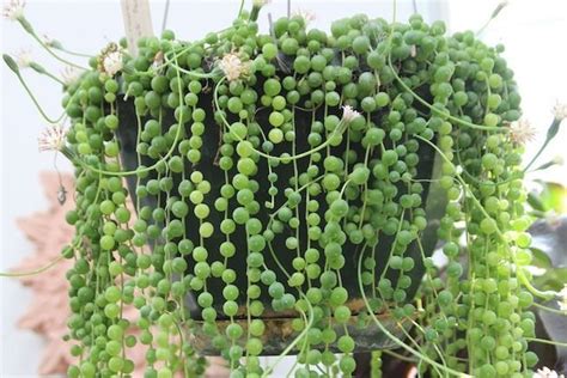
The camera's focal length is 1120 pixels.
- If I'm looking through this camera, how far away is the plant pot? Tell me briefly.
- Depth: 58.8 cm.
- Length of the straight line joining point (335, 65) and the plant pot @ (284, 258)? Tell me briefly.
- About 10.5 cm, straight-line.
- Checking: how far is point (431, 89) from my camera right now? Tell me briefly.
- About 58.2 cm.
- Let me check the distance from point (199, 142) to point (431, 89). Tell me briefly.
- roughly 12.4 cm
- What is the distance between the camera and point (199, 142)? Tell me briefly.
- About 56.4 cm.
- Can you tell how far point (365, 28) is from the camera? Tell me briefly.
- Maybe 57.0 cm.
- Does point (335, 65) sit beyond the 100 cm mark from the camera?
- No.
